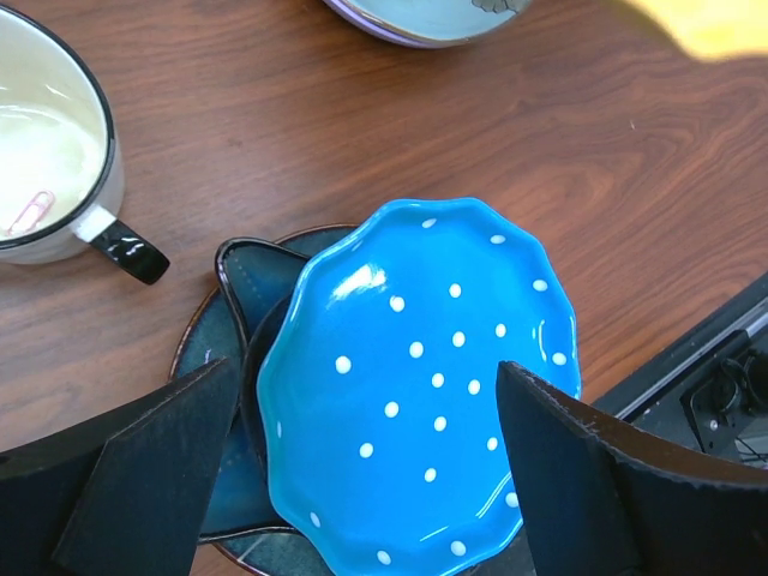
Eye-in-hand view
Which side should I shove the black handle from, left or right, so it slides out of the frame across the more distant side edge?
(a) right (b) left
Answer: (b)
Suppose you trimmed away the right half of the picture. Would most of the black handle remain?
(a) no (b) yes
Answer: (b)
